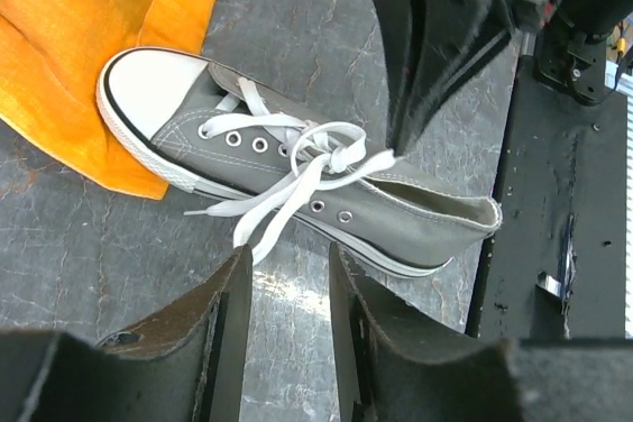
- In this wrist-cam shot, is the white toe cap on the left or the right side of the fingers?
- Left.
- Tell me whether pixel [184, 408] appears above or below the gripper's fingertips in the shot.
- Below.
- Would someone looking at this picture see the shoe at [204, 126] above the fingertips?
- Yes.
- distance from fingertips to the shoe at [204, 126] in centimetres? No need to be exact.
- 13 cm.
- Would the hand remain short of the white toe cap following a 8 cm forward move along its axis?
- Yes.
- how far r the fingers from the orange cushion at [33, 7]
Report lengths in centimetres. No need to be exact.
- 20 cm.
